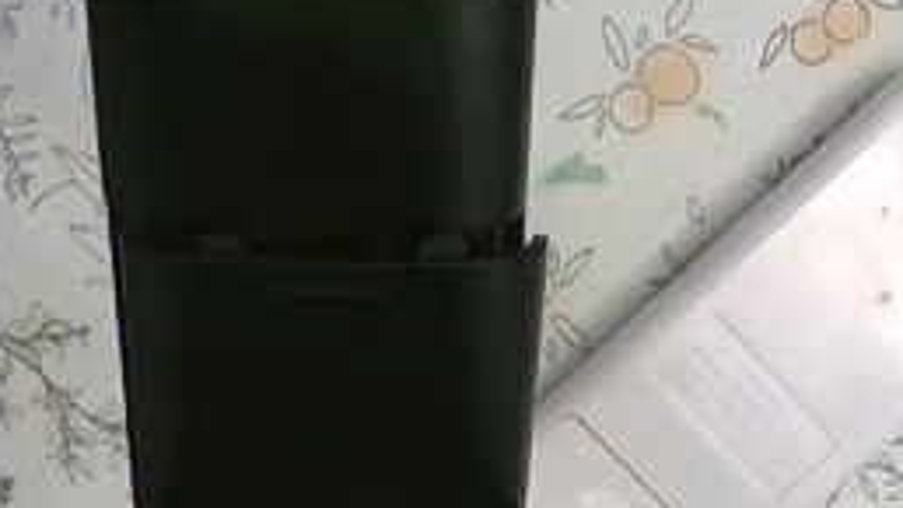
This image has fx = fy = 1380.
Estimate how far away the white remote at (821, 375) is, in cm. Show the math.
True span: about 5.4 cm
Edge pixels: (707, 248), (885, 447)
Apparent span = sqrt((885 - 707)^2 + (447 - 248)^2) = 267 px
Depth = focal length * true span / apparent span = 1380 * 5.4 / 267 = 27.9 cm
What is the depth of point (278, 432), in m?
0.135
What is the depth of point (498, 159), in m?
0.123
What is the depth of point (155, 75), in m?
0.120
